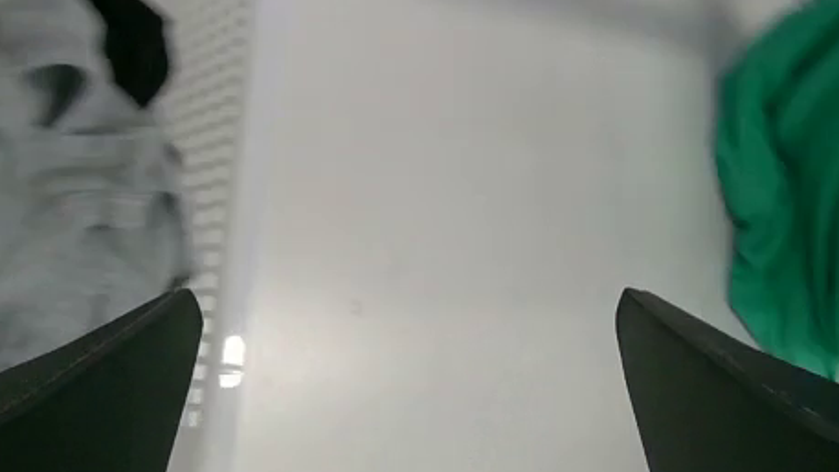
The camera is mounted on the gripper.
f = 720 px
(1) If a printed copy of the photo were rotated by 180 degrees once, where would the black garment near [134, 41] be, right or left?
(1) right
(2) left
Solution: (1) right
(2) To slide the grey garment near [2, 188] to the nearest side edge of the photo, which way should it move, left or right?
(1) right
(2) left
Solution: (2) left
